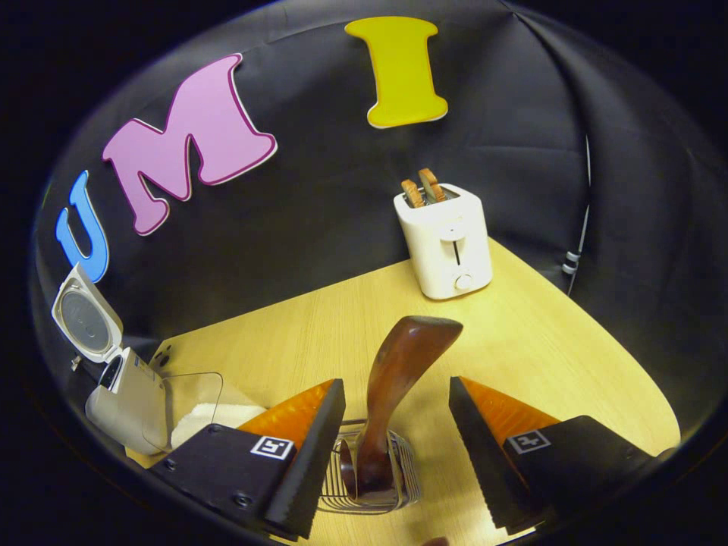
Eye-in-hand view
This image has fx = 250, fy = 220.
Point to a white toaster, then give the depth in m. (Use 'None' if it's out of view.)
444,240, 0.31 m

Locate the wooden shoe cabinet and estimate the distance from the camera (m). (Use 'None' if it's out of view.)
None

